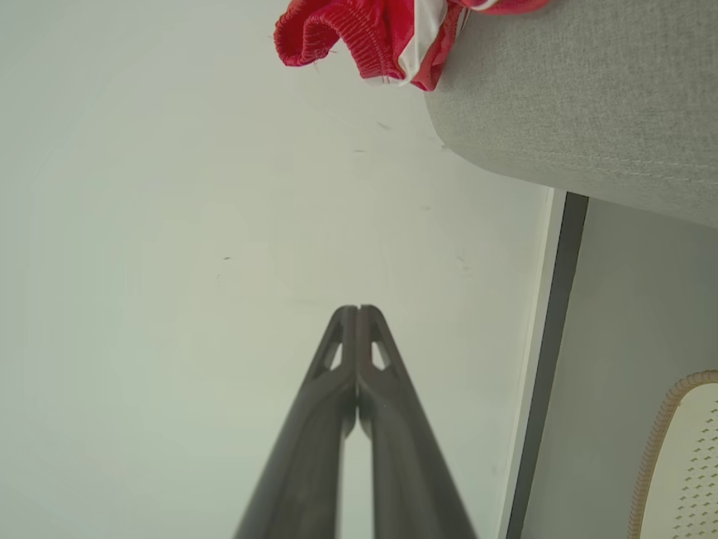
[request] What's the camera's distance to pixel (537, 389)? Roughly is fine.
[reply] Approximately 76 cm.
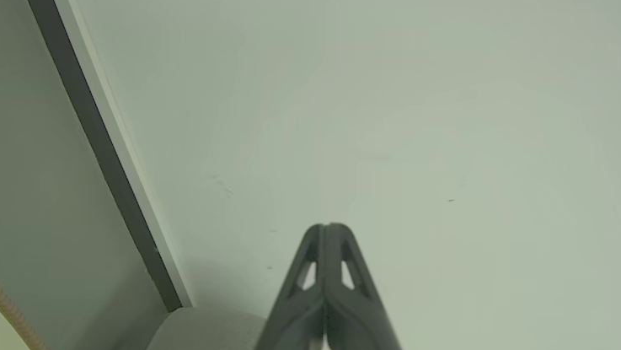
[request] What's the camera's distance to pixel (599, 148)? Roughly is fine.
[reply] Approximately 50 cm.
